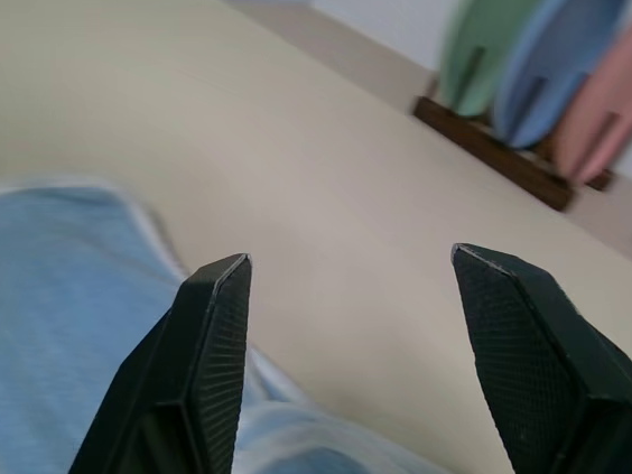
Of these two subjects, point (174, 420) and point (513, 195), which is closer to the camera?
point (174, 420)

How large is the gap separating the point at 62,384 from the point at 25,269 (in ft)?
0.230

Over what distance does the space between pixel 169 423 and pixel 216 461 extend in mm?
15

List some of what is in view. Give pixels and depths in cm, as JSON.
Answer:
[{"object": "cloth", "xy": [47, 308], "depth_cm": 19.4}]

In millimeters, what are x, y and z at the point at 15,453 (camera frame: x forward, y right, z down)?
(151, -105, 76)

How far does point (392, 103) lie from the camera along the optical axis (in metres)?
0.541

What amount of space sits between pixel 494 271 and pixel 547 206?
0.391m

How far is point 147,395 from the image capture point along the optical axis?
6.0 centimetres

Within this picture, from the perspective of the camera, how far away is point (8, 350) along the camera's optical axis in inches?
6.96

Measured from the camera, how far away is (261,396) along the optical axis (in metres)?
0.188

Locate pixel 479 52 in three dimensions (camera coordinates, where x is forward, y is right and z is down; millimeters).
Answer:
(462, 170, -193)

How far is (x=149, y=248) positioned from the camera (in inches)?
9.47

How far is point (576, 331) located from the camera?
6.6 centimetres

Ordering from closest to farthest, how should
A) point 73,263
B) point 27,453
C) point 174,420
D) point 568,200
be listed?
point 174,420
point 27,453
point 73,263
point 568,200

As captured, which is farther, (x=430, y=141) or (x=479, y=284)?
(x=430, y=141)

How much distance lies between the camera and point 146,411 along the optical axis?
5.8 cm

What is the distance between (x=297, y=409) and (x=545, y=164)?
0.383 m

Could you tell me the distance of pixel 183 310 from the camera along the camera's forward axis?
0.072 m
